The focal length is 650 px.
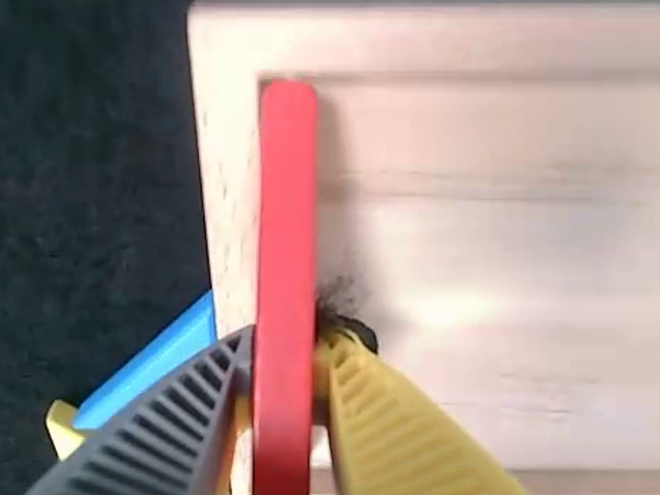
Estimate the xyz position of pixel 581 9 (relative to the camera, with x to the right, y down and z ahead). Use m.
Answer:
(0.037, -0.036, 0.099)

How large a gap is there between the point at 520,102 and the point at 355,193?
1.23 inches

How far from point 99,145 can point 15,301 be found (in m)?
0.04

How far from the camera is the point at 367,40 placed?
0.10 meters

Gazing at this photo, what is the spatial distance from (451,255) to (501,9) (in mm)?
45

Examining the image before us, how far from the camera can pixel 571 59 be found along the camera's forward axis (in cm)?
10.3

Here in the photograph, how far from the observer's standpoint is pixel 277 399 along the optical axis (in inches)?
4.11

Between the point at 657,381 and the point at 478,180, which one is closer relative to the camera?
the point at 478,180

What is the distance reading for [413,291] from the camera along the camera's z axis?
12.8 cm

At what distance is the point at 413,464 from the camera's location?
0.09 m

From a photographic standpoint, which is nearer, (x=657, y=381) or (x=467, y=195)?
(x=467, y=195)

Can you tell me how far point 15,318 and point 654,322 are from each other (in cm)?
12.8

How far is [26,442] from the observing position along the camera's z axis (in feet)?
0.49

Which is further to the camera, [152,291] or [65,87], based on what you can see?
[152,291]

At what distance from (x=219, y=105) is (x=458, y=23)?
0.04 metres

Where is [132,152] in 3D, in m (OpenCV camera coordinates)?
(-0.034, -0.016, 0.111)

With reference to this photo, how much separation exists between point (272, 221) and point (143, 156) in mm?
27

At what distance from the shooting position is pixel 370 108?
0.11 m

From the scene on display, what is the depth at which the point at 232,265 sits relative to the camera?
122 mm

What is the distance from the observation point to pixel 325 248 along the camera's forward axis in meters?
0.12

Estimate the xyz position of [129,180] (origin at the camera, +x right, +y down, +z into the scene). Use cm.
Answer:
(-3.5, -1.2, 11.4)
